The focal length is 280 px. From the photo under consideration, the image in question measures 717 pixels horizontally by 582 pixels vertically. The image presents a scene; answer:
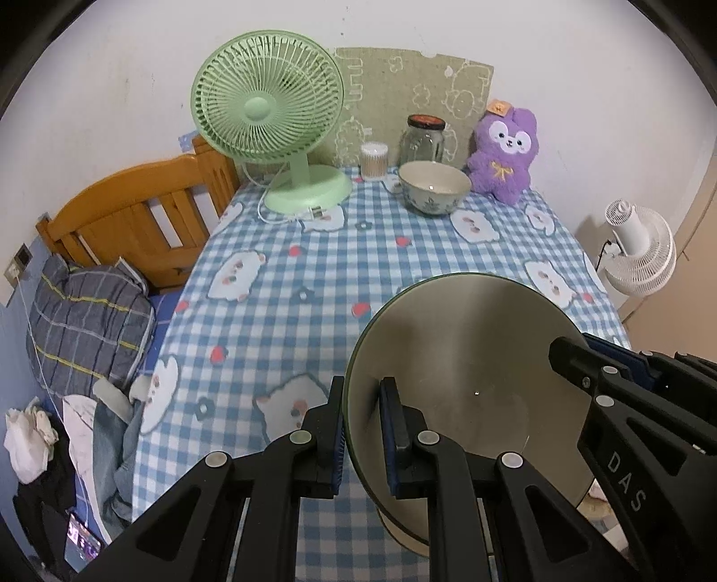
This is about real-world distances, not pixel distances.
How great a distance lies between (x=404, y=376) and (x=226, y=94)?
1.211 ft

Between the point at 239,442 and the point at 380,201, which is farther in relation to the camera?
the point at 380,201

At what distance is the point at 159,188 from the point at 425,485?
77.2 centimetres

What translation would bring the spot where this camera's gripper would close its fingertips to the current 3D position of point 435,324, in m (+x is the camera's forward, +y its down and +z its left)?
(0.004, -0.029, -0.037)

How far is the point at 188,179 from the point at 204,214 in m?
0.128

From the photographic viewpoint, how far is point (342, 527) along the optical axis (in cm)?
19.3

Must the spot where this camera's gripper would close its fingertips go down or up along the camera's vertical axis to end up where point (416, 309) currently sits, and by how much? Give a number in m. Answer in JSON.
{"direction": "up", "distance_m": 0.036}

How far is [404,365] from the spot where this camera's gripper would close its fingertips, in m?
0.023

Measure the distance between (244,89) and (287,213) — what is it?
0.242 m

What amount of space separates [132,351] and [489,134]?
1032 mm

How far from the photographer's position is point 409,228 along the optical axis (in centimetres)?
42.2

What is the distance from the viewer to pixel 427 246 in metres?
0.398

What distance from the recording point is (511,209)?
1.535ft

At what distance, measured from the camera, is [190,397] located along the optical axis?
10.26 inches

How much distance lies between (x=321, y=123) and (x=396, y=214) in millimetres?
199

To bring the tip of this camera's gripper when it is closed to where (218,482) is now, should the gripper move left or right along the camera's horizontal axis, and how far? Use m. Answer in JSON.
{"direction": "left", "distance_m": 0.037}

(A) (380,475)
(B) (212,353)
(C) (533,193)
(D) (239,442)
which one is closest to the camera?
(A) (380,475)

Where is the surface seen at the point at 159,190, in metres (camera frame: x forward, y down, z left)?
(0.507, -0.308, 0.511)

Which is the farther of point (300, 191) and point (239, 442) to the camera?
point (300, 191)

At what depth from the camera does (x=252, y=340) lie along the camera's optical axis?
1.003ft

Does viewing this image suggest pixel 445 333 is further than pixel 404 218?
No

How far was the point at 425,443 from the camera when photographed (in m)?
0.074

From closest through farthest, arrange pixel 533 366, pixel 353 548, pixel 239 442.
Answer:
pixel 533 366 < pixel 353 548 < pixel 239 442

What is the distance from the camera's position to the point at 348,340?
0.306 m

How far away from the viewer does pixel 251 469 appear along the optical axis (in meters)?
0.067

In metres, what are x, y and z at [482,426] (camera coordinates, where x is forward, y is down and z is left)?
(0.139, 0.066, -0.070)

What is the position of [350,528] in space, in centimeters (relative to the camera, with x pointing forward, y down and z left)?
(19.2, 19.5, 1.0)
